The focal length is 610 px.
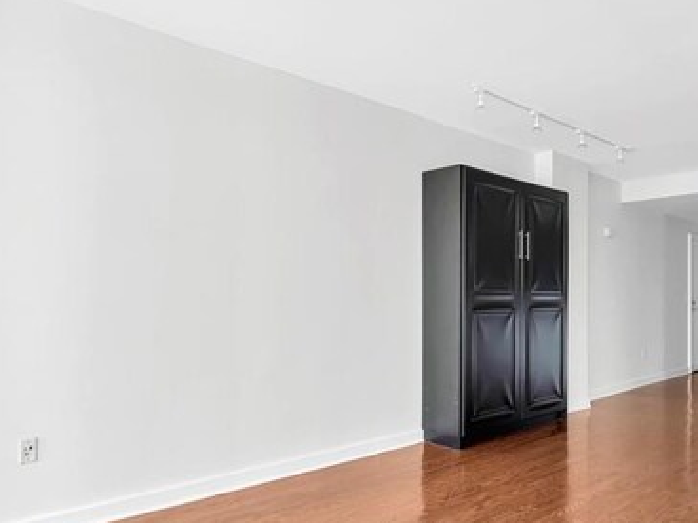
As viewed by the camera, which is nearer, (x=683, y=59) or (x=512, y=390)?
(x=683, y=59)

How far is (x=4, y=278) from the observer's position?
2.92m

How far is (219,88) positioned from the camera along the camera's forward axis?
3688mm

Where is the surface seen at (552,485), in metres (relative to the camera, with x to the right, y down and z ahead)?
(1.23, 1.35, 3.50)

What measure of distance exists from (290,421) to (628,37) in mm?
2980

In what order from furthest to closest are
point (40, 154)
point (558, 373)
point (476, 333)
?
point (558, 373) > point (476, 333) > point (40, 154)

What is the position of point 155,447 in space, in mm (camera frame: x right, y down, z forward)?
(-1033, 1006, 3306)

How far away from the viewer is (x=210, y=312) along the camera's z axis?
3.55 meters

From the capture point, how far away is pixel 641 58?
3.54m

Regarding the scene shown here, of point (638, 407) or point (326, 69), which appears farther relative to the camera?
point (638, 407)

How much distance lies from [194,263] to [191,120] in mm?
797

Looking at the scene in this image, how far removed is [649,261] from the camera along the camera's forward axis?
767 cm

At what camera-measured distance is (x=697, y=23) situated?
3.08 metres

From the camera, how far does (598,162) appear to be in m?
6.12

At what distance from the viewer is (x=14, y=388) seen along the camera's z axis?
2.90 meters

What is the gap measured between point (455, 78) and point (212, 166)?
5.39 feet

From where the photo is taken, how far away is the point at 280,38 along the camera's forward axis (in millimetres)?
3500

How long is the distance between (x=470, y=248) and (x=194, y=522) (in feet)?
8.75

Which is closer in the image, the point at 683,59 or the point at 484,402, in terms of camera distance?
the point at 683,59

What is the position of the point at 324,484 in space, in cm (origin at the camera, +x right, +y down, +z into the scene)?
(-15, 136, 367)

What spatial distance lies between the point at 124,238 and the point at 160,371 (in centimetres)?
73

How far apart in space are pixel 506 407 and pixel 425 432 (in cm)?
72

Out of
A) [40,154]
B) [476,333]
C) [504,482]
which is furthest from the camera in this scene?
[476,333]
